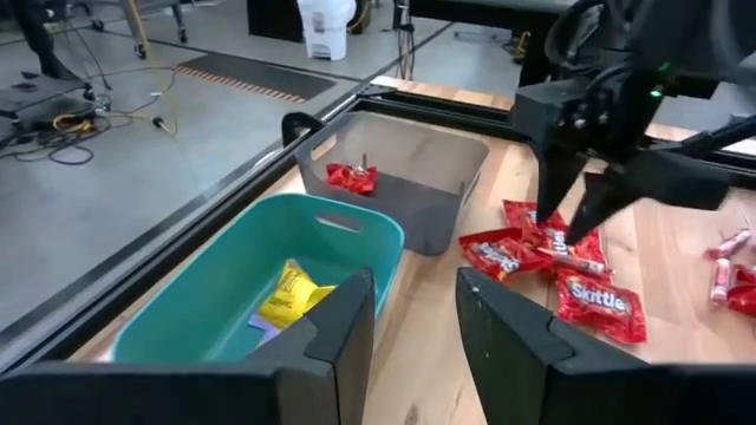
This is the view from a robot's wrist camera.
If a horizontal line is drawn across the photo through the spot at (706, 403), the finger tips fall above it.
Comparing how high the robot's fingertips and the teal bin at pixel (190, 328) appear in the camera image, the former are higher.
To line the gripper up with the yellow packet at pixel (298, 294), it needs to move 8.2 centimeters left.
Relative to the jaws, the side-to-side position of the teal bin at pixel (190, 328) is 15.9 centimeters left.
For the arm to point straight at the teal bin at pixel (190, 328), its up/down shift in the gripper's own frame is 12.9 centimeters down.
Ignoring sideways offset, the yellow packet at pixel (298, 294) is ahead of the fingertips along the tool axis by 19.0 centimeters.
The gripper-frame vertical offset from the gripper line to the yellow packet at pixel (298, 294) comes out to 12.0 centimeters down.
